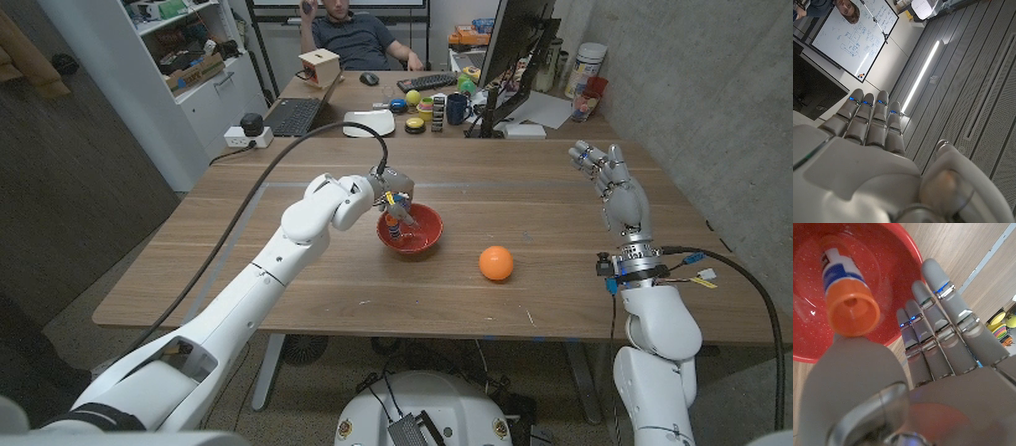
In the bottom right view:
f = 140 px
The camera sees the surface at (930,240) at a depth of 17.8 centimeters.
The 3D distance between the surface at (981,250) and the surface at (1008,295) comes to 25.4 centimeters.
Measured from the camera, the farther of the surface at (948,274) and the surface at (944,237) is the surface at (948,274).
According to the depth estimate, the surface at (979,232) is 19.9 centimeters from the camera.
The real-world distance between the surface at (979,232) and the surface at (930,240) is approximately 8.2 centimeters.
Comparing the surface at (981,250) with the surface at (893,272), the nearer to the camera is the surface at (893,272).
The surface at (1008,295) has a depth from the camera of 40.2 centimeters.
